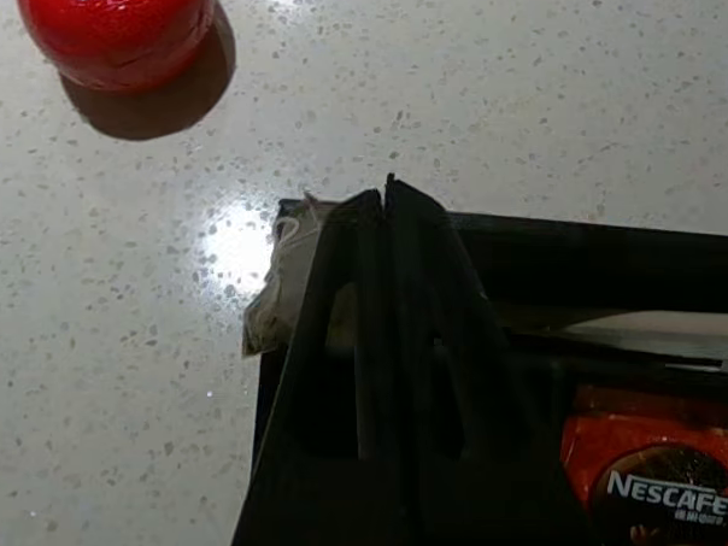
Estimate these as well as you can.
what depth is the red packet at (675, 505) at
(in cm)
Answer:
Roughly 24.1 centimeters from the viewpoint.
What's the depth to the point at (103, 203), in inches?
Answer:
Depth: 12.3 inches.
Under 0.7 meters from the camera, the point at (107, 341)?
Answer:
yes
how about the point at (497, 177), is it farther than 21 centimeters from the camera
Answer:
yes
